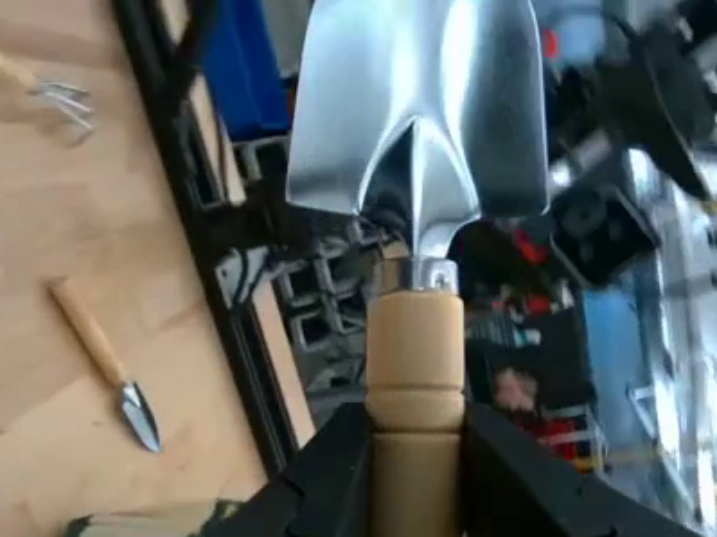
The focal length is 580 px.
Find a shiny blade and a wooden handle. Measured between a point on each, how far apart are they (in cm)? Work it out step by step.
Shiny blade: at (135, 406), depth ≈ 48.7 cm
Wooden handle: at (94, 342), depth ≈ 44.8 cm
Offset in the image plane ≈ 5.8 cm
Depth offset = 48.7 − 44.8 = 3.9 cm
Distance = √(offset in the image plane² + depth offset²) = √(5.8² + 3.9²) = 7.0 cm
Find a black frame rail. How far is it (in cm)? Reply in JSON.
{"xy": [151, 47], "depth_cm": 59.8}
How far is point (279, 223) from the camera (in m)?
0.602
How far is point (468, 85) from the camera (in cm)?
10.4
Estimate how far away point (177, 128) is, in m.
0.603
